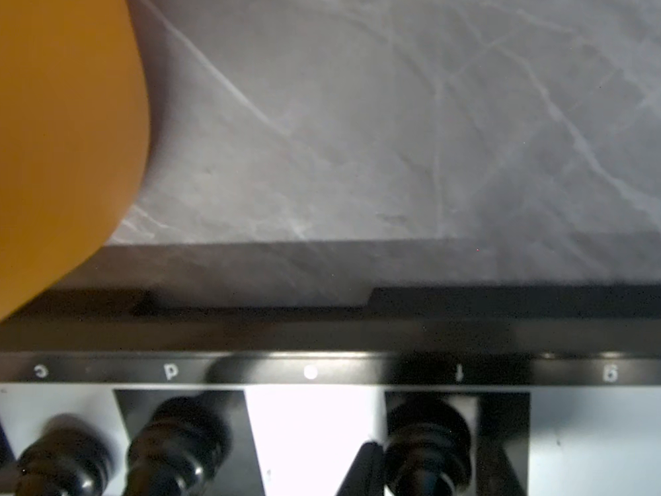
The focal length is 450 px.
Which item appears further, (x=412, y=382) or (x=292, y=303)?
(x=292, y=303)

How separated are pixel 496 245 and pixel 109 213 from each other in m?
0.08

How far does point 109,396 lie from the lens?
12.1 cm

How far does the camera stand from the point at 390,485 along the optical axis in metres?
0.10

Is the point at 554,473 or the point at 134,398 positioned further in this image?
the point at 134,398

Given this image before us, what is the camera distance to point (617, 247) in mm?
90

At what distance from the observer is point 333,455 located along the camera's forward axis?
110mm

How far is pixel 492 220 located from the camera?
96 millimetres

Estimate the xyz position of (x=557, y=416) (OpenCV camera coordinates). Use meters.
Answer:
(0.049, 0.034, 0.091)

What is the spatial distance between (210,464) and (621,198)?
108mm

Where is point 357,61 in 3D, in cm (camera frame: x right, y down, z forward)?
(0.6, -3.7, 9.2)

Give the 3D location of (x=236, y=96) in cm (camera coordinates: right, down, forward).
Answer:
(-1.9, -3.1, 10.2)

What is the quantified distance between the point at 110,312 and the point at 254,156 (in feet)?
0.16

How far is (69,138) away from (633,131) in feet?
0.33

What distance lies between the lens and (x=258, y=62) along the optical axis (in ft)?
0.32

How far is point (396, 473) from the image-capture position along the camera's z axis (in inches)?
3.82

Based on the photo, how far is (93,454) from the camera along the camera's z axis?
0.13 meters

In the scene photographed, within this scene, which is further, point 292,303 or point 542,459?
point 292,303

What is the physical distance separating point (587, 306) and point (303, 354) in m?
0.06

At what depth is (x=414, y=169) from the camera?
97 millimetres

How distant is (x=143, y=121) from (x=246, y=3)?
0.099ft
